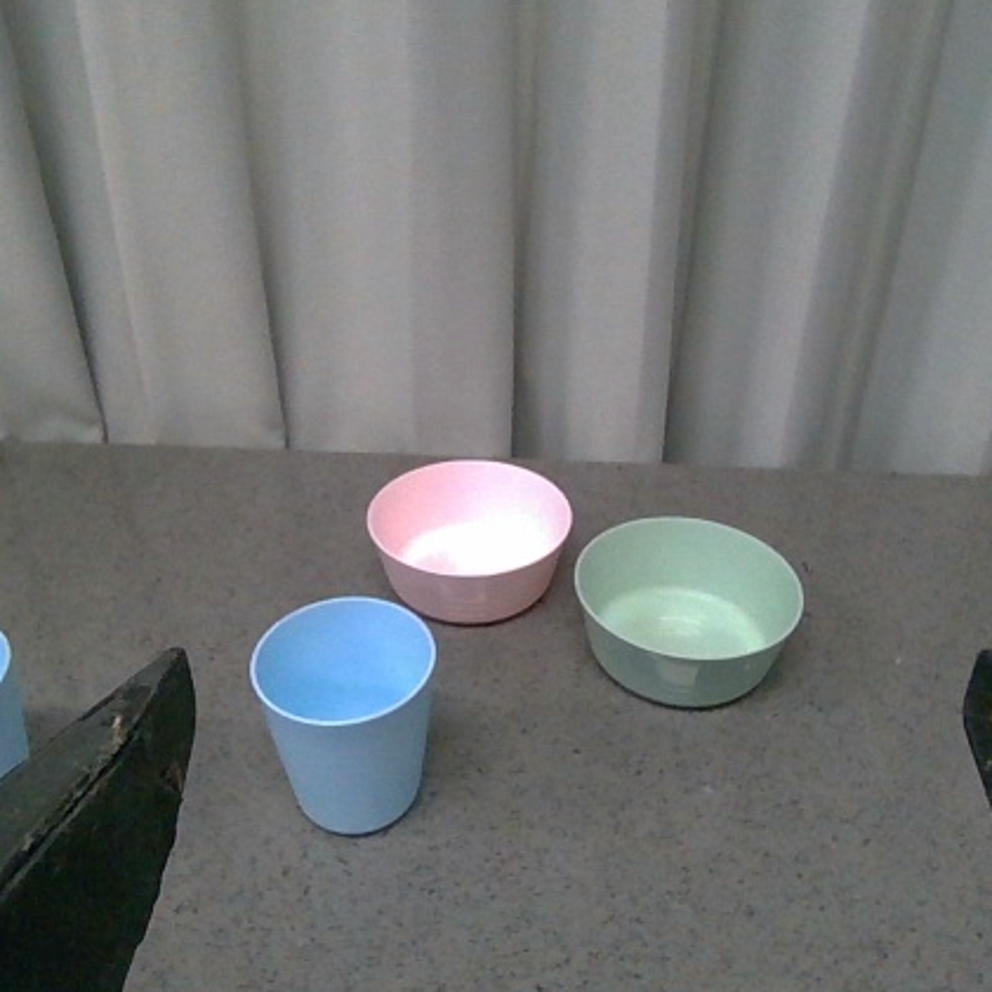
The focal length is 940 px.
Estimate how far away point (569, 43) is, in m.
0.58
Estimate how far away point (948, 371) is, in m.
0.67
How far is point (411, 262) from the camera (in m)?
0.62
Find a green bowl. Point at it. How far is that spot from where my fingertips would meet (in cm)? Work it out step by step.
Where the fingertips would meet: at (558, 674), depth: about 10.0 cm
Green bowl: at (689, 599), depth: about 54.9 cm
Ahead = object depth - fingertip depth = 54.9 - 10.0 = 44.9 cm
Right of the fingertips: about 11.2 cm
Down from the fingertips: about 5.7 cm
Total distance = sqrt(ahead^2 + right^2 + down^2) = sqrt(44.9^2 + 11.2^2 + 5.7^2) = 46.6 cm
